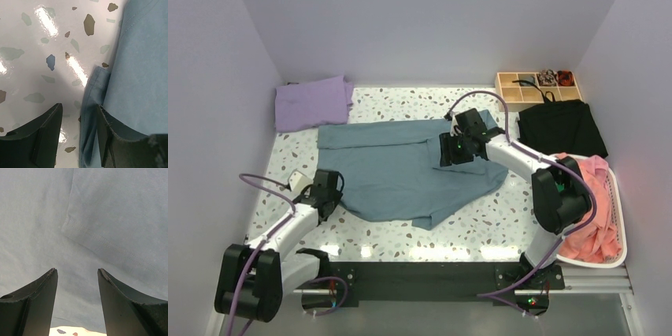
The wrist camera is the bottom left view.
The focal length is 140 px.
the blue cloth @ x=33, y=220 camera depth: 21cm
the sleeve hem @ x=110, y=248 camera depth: 20cm
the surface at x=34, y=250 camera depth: 23cm
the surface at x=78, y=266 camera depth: 22cm
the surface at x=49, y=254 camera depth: 22cm
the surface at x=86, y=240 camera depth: 20cm
